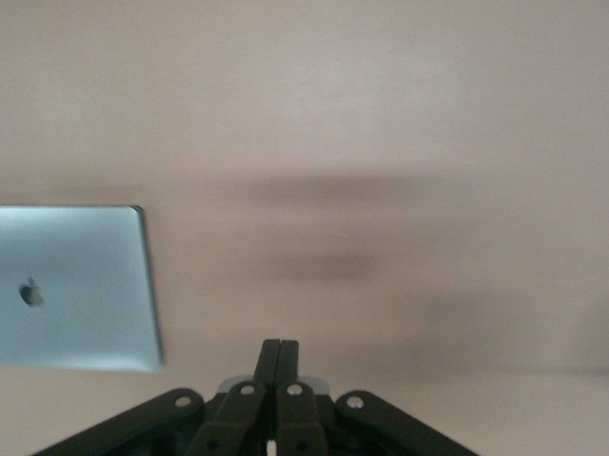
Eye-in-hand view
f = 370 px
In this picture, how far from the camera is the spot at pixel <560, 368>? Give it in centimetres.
Maybe 42.0 centimetres.
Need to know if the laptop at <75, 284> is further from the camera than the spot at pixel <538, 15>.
Yes
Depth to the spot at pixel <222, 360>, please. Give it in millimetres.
Around 458 millimetres.
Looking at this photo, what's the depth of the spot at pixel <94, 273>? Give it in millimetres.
433 millimetres.
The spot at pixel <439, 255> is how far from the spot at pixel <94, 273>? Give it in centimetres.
Just about 39.7 centimetres.
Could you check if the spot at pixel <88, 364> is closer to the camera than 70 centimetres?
Yes
